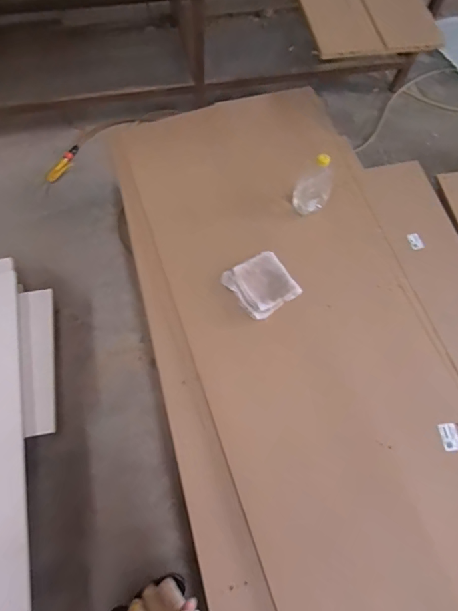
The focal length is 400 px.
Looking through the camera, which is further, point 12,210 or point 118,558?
point 12,210

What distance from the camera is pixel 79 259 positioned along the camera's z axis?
150.5 centimetres

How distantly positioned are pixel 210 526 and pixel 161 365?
37.1 centimetres

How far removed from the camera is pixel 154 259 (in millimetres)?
1087

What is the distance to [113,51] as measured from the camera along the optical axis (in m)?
2.092

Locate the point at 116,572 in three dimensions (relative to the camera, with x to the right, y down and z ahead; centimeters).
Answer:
(-31.0, 73.8, 110.3)

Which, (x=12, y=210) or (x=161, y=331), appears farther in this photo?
(x=12, y=210)

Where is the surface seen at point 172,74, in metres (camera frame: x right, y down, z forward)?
(-0.315, -1.280, 2.207)

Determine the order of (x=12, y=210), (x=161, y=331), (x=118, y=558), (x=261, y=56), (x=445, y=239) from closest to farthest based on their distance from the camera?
1. (x=161, y=331)
2. (x=118, y=558)
3. (x=445, y=239)
4. (x=12, y=210)
5. (x=261, y=56)

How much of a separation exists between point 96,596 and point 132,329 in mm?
753

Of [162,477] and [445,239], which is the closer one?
[162,477]

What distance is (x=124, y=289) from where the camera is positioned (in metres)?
1.421

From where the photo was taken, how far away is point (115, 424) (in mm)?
1250

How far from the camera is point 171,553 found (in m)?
1.123

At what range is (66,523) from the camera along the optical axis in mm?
1144

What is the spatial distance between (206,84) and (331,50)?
2.496ft

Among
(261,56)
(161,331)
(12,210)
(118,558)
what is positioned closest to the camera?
(161,331)

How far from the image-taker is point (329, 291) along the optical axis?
106.4 centimetres

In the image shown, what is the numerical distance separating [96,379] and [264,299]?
63.4cm

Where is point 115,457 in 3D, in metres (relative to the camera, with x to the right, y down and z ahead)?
(-0.349, 0.468, 1.226)

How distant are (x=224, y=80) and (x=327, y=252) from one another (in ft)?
3.294

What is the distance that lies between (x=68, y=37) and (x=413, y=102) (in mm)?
1709

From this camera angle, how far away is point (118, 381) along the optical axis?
1.284m
